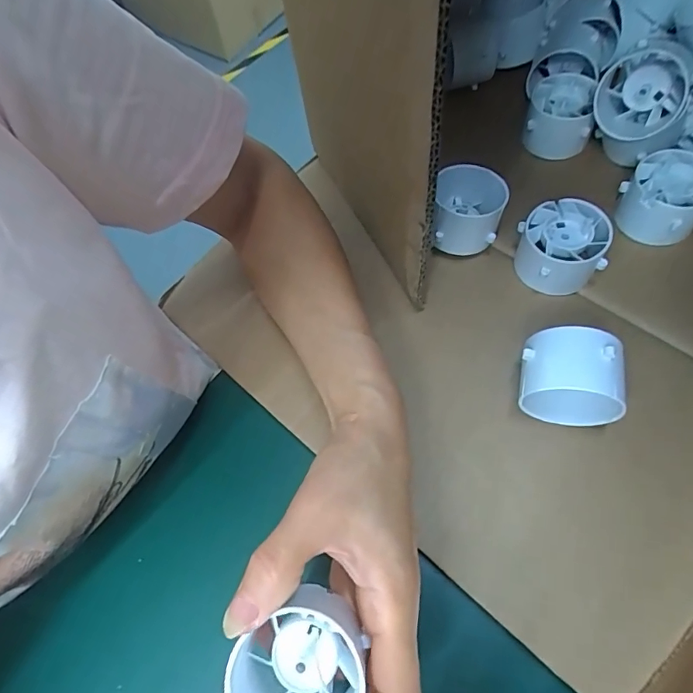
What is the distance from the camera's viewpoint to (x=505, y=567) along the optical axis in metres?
0.231

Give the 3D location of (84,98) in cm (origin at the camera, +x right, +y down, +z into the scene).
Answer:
(-10.2, -9.6, 17.9)

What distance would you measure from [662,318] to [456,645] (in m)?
0.222

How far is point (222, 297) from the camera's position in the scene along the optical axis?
1.083 ft

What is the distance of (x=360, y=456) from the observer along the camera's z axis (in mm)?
196

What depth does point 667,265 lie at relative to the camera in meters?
0.299

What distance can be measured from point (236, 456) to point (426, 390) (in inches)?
4.77

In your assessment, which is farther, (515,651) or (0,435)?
(515,651)

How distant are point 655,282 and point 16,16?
347mm

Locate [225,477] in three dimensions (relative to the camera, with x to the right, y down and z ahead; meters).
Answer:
(-0.071, 0.078, 0.272)

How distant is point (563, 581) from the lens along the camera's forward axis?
0.738 feet

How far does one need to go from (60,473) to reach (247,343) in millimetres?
142

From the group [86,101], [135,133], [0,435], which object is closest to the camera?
[0,435]

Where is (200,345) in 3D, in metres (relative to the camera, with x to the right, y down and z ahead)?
(-0.102, -0.001, 0.321)

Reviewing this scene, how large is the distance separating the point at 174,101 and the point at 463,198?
0.640ft

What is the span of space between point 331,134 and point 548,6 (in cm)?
18.8

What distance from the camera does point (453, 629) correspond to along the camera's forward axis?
0.749ft

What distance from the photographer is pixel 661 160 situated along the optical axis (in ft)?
0.939

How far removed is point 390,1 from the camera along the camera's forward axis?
4.81 inches

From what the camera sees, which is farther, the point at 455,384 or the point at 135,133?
the point at 455,384

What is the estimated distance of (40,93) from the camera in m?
0.164

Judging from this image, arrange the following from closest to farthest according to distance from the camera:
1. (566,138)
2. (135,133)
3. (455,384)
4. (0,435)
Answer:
(0,435)
(135,133)
(455,384)
(566,138)
